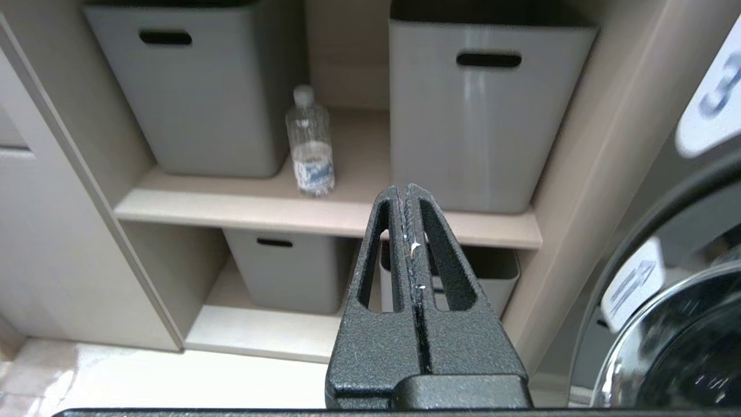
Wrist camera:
Q1. 0.1 m of clearance, enough for the bottle seen at <307, 117>?
A1. Yes

Q2. Work out how long the bottle seen at <307, 117> is. Use m.
A2. About 0.191 m

Q3. closer one? the bottle seen at <307, 117> / the washing machine seen at <657, 348>
A3. The washing machine

Q4. The washing machine seen at <657, 348> from the bottle seen at <307, 117>, distance in m?
A4. About 0.508 m

